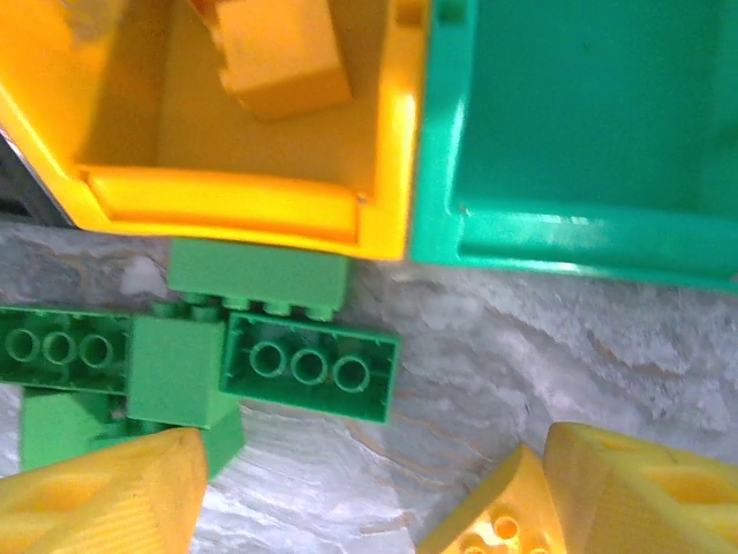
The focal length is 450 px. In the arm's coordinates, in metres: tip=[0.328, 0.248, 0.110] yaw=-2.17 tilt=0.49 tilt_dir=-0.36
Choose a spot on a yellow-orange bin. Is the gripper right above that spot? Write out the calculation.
Yellow-orange bin: pixel (231, 206)
Where the gripper would land: (399, 379)
Error right in the picture ≈ -0.053 m
Error up in the picture ≈ 0.061 m
Picture right, in the arm's axes = (cos(yaw), sin(yaw)) = (cos(-2.17), sin(-2.17)) = (-0.564, -0.826)
Picture up, in the arm's axes = (-sin(yaw), cos(yaw)) = (0.826, -0.564)
Move = error right × picture right + error up × picture up = -0.053 × (-0.564, -0.826) + 0.061 × (0.826, -0.564) = (0.080, 0.009) m
Target = tip + move = (0.328, 0.248) + (0.080, 0.009) = (0.408, 0.257) m
Distance to move = √(0.080² + 0.009²) = 0.081 m
Lined up (within 0.02 m)? 0.081 ≥ 0.02, so no
